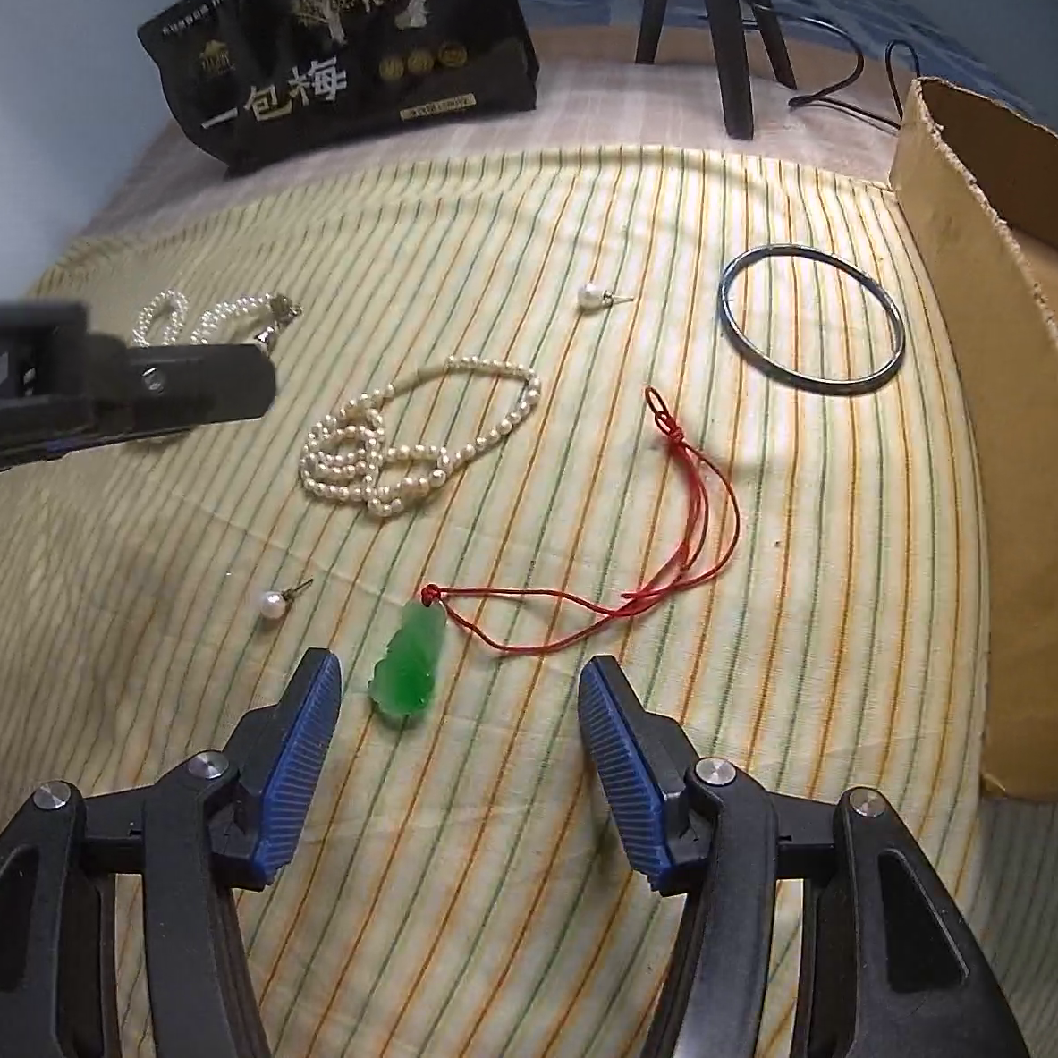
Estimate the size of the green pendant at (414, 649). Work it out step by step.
True size ≈ 3.2 cm
Edges: (389, 723), (429, 606)
Size in the image = √((429 − 389)² + (723 − 606)²) = 124 px
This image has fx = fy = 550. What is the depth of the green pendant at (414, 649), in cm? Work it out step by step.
Depth = focal length × true size ÷ size in the image = 550 × 3.2 ÷ 124 = 14.2 cm
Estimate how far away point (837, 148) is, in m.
0.185
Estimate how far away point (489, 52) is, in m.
0.226
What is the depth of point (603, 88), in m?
0.253
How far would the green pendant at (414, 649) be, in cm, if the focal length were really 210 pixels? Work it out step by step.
Depth = focal length × true size ÷ size in the image = 210 × 3.2 ÷ 124 = 5.4 cm
